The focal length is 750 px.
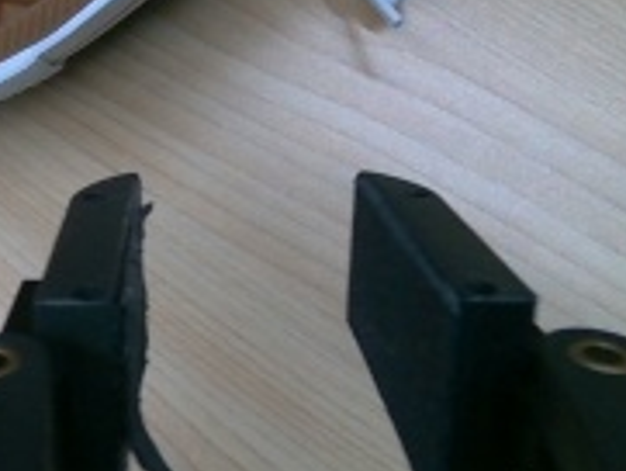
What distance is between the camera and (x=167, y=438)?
0.609 ft

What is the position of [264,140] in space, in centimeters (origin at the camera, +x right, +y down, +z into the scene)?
(-1.3, -2.6, 20.2)

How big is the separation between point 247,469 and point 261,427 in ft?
0.034

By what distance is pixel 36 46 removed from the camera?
156mm

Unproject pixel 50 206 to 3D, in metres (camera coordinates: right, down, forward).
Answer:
(-0.070, -0.008, 0.191)

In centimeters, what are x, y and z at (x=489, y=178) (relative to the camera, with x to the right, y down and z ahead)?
(4.5, -1.6, 20.9)

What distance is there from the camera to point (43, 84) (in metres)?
0.197

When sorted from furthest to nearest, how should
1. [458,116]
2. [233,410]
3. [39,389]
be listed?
[458,116], [233,410], [39,389]

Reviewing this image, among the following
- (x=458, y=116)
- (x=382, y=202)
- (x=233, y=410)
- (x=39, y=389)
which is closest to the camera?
(x=39, y=389)

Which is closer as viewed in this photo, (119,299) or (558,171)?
(119,299)

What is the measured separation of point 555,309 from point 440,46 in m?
0.076

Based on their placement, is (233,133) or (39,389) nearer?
(39,389)

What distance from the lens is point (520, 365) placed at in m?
0.079

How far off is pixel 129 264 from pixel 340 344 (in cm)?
11.7

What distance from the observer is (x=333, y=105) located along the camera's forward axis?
20.7 centimetres

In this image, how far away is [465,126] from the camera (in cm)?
21.0

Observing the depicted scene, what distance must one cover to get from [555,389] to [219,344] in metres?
0.128

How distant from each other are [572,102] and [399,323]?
14.5 centimetres

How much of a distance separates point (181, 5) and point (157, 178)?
51mm

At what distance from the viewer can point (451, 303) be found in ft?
0.253

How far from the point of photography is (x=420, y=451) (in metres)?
0.086

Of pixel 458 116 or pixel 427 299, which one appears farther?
pixel 458 116

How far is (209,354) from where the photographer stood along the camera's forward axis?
0.625ft
